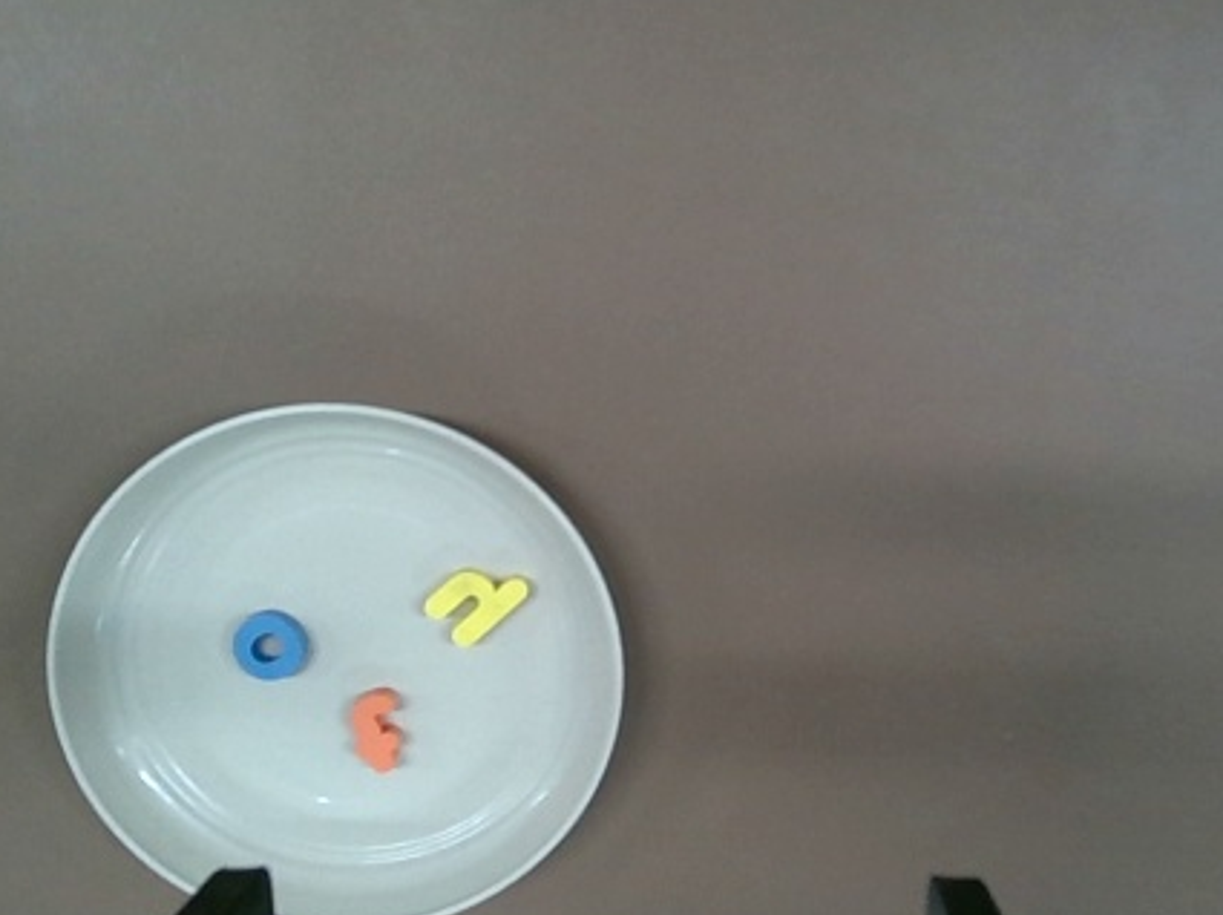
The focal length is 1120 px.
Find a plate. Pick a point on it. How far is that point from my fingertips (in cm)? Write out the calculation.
Where the fingertips would meet: at (610, 902), depth ≈ 16.4 cm
Plate: at (289, 614), depth ≈ 40.5 cm
Ahead = object depth - fingertip depth = 40.5 - 16.4 = 24.1 cm
Right of the fingertips ≈ -13.3 cm
Down from the fingertips ≈ -1.7 cm
Straight-line distance = √(ahead² + right² + down²) = √(24.1² + (-13.3)² + (-1.7)²) = 27.6 cm
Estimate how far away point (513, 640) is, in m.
0.414
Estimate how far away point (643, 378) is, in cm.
40.2
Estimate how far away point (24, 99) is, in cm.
36.6
